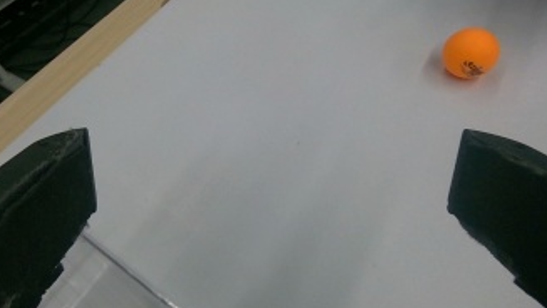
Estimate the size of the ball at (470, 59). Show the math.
Real size ≈ 4.1 cm
Endpoints: (470, 27), (470, 79)
Apparent size = 79 - 27 = 52 px
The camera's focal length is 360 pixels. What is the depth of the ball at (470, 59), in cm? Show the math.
Distance = focal length × real size / apparent size = 360 × 4.1 / 52 = 28.4 cm
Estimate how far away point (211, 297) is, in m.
0.24
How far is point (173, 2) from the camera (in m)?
0.46
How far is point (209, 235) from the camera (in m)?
0.26
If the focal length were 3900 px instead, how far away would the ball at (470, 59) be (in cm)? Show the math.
Distance = focal length × real size / apparent size = 3900 × 4.1 / 52 = 307.5 cm
